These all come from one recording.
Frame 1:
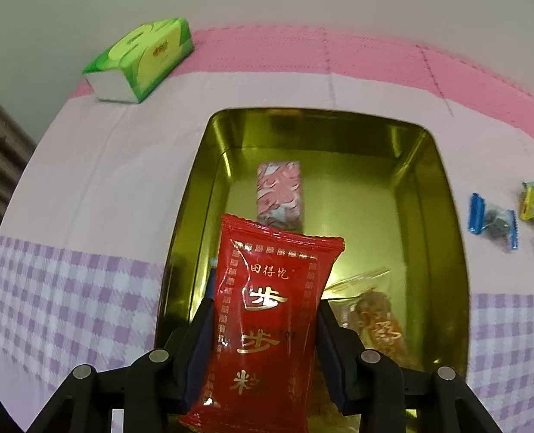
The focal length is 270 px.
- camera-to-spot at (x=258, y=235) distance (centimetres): 12.5
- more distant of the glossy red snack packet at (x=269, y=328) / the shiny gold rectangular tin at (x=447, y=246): shiny gold rectangular tin
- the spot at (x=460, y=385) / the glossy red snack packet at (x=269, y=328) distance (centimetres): 8.0
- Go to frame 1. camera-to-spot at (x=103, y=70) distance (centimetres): 24.5
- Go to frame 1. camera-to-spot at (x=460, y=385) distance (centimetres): 5.0
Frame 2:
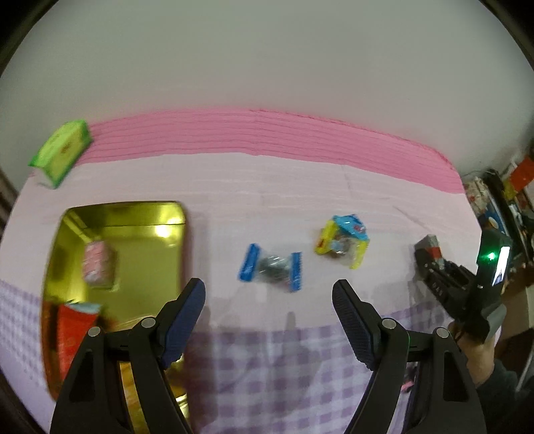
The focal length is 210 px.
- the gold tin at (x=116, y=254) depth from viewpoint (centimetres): 18.7
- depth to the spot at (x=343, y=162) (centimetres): 33.1
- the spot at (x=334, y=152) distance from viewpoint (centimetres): 34.1
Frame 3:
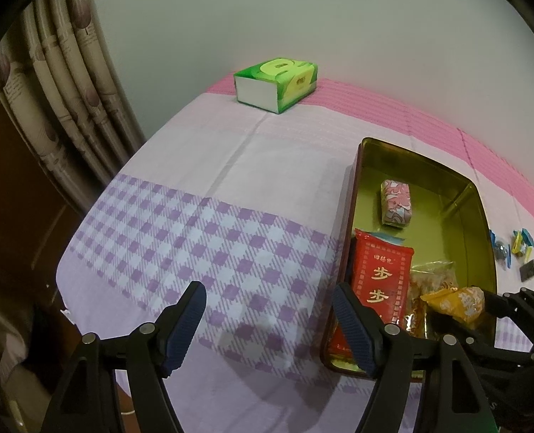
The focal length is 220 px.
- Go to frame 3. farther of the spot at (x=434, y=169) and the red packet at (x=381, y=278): spot at (x=434, y=169)
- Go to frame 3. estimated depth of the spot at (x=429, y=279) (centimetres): 14.8
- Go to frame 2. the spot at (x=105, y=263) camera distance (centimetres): 16.3
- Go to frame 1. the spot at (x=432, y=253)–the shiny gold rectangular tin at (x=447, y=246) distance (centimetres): 2.5
